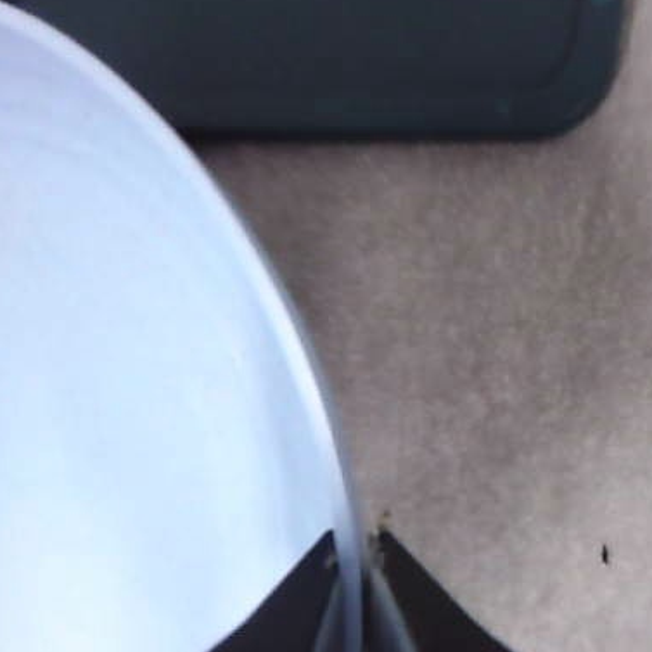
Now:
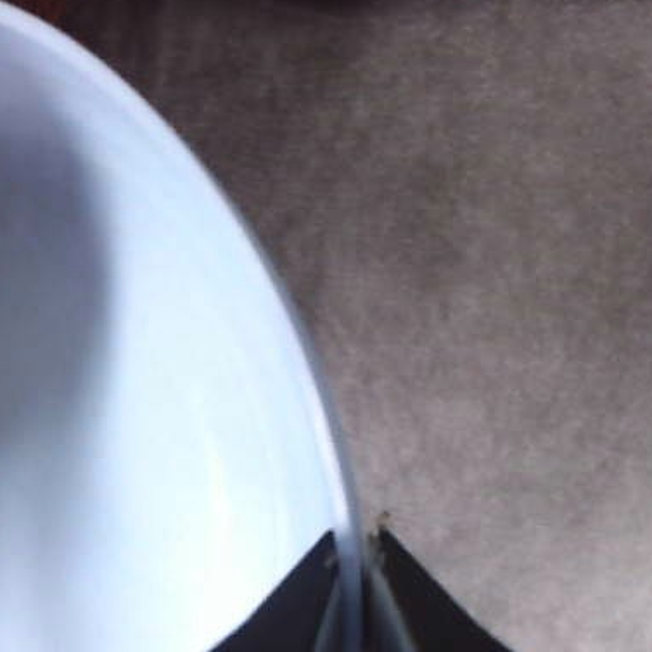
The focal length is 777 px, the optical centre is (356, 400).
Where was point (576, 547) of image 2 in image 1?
hidden
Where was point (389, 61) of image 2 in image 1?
hidden
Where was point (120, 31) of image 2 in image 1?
out of view
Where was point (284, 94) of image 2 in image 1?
hidden
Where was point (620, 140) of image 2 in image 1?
[334, 251]
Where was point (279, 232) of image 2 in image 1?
hidden
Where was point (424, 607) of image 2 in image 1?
on the gripper
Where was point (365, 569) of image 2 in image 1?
on the gripper
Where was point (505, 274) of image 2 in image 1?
hidden
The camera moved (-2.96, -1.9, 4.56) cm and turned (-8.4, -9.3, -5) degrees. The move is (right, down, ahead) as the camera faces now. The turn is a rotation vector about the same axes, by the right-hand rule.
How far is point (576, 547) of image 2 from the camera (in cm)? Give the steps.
In image 1: hidden, so can't triangulate
Estimated depth ~ 22.3 cm
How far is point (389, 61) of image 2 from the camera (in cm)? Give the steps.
In image 1: hidden, so can't triangulate
Estimated depth ~ 24.0 cm
